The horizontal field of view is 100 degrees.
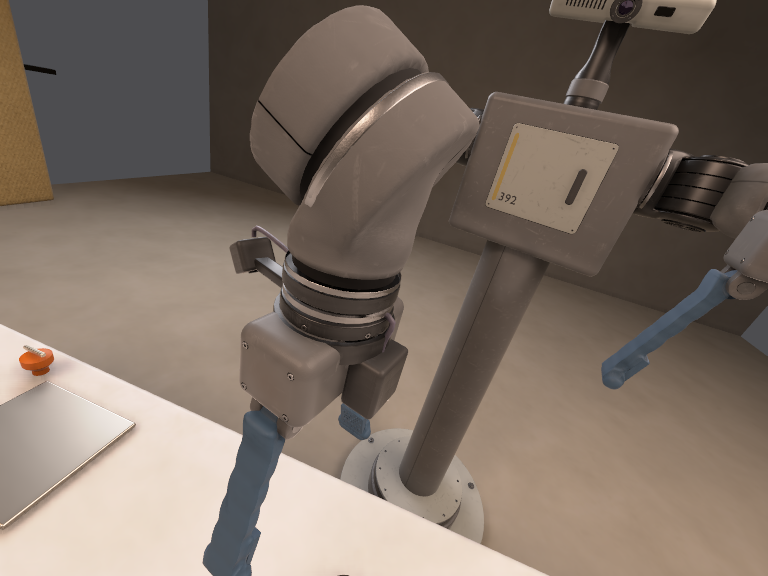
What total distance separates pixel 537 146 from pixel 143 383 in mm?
1666

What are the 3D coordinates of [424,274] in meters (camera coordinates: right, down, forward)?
(0.392, -0.131, 3.148)

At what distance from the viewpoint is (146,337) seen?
5.313 feet

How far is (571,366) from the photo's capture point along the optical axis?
2.27 metres

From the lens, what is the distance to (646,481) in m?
1.53

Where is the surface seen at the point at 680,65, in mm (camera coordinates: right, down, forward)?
(2691, -2019, 2949)

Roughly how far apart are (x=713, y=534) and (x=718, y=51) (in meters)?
3.78

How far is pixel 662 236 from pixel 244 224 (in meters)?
4.38

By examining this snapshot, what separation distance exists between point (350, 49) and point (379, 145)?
3.3 cm

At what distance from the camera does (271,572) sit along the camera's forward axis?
34.2 cm

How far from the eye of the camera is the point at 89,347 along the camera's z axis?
1487mm

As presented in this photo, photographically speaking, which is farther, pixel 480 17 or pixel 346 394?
pixel 480 17

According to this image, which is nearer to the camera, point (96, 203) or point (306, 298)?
point (306, 298)

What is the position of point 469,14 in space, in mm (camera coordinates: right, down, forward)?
(852, -2727, 3240)

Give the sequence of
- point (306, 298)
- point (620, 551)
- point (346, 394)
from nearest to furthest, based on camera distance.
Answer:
1. point (306, 298)
2. point (346, 394)
3. point (620, 551)

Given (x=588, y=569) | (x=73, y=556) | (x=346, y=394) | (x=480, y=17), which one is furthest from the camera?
(x=480, y=17)

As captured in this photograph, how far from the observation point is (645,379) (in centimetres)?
234.3

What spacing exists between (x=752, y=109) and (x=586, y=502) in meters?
3.85

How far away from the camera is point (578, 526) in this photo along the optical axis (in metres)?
1.26

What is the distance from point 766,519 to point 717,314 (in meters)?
2.98

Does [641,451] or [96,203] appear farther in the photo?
[96,203]

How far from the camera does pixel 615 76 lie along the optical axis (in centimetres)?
310.3

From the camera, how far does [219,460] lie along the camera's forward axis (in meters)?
0.43
